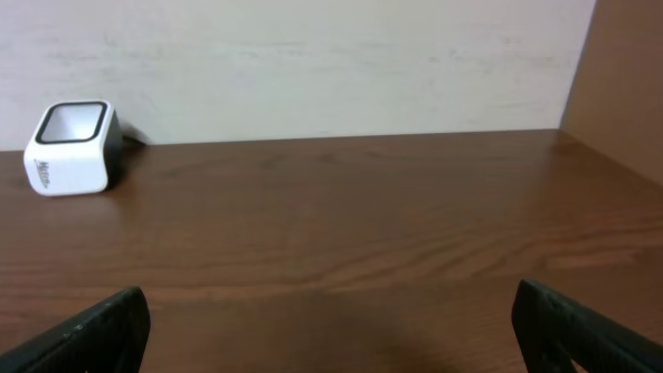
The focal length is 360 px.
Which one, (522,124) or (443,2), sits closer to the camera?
(443,2)

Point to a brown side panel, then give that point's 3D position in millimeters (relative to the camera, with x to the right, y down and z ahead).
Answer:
(641,76), at (432, -154, 510)

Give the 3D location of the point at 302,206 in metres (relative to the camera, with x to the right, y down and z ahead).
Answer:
(-0.035, 0.024, 0.441)

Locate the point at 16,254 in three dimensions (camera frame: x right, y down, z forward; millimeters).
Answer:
(-317, 68, 355)

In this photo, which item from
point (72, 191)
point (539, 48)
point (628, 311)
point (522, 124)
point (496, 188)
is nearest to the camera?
point (628, 311)

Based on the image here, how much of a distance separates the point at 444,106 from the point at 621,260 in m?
0.328

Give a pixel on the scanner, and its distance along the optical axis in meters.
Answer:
(70,147), 0.410 meters

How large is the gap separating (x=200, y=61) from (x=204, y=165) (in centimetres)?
14.8

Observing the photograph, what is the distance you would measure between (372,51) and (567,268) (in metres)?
0.375

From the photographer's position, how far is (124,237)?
382 mm

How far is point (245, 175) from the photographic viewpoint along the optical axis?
0.502m

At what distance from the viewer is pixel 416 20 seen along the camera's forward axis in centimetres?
52.6

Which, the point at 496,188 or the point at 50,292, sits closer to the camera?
the point at 50,292

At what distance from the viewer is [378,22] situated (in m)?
0.520

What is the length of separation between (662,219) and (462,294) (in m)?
0.304

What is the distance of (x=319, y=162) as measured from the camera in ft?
1.776

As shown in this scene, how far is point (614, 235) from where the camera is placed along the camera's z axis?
40.6 cm

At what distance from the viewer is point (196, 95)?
0.534 meters

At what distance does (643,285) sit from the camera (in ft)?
1.116
